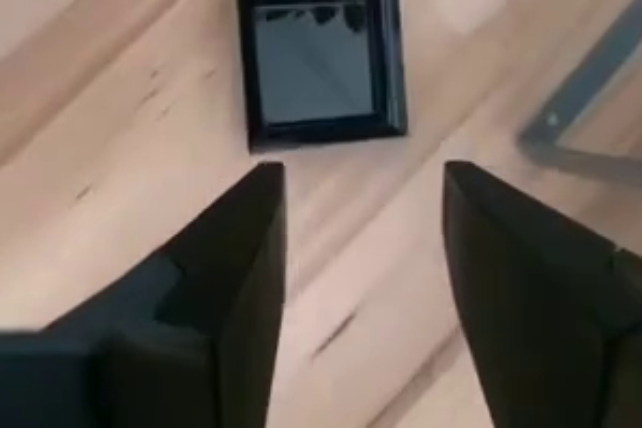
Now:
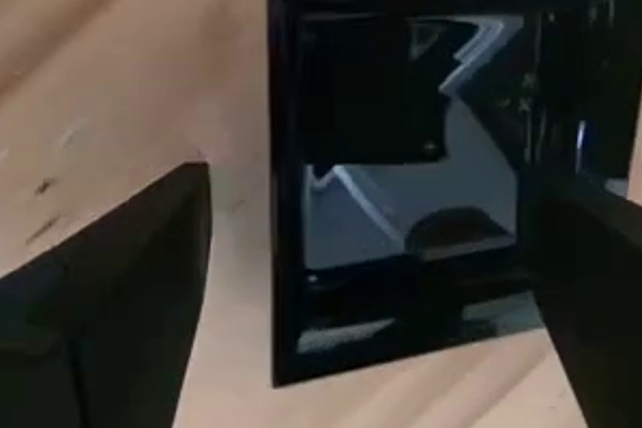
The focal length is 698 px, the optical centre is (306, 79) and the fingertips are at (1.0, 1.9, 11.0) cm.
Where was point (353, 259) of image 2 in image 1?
[291, 119]
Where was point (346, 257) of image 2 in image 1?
[287, 117]
